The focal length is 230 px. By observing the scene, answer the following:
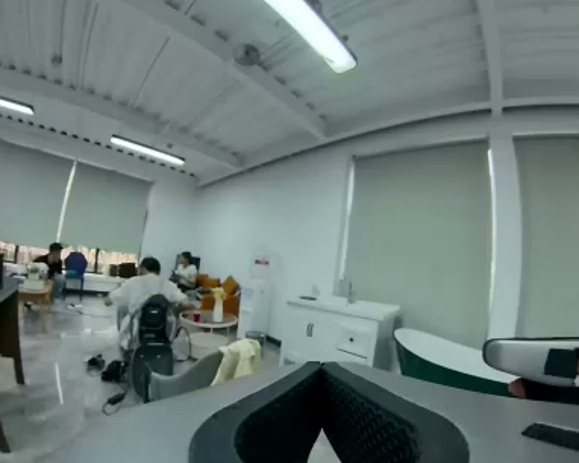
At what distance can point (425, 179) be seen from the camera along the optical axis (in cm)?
209.0

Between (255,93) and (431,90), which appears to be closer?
(431,90)

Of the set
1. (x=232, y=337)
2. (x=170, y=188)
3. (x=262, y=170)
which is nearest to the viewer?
(x=232, y=337)

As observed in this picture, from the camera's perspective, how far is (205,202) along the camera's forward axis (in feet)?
16.053

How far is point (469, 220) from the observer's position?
1.730 meters

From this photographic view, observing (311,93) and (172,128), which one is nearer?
(311,93)

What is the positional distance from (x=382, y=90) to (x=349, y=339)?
7.621ft

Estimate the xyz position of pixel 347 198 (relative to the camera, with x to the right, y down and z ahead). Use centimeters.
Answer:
(67.9, -39.9, 262.4)

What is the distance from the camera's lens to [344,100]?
2.245m

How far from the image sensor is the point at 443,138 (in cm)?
196.1

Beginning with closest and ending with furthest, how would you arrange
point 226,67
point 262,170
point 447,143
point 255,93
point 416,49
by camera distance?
point 416,49, point 226,67, point 447,143, point 255,93, point 262,170

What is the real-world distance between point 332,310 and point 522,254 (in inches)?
67.36

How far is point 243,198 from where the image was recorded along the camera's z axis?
3966 mm

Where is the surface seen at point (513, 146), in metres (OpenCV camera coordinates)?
(2.014, -0.841, 1.489)

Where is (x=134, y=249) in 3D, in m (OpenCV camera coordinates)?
(-3.100, 0.314, 4.172)

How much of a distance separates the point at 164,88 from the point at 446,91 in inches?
117.32

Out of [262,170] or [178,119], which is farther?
[262,170]

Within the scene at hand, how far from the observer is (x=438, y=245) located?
1879 millimetres

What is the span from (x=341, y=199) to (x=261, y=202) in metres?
1.438

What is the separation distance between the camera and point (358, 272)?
7.803ft

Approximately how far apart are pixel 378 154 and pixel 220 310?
240.3 centimetres

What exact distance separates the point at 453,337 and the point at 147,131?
4377 mm

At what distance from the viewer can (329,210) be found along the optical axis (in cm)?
271.0
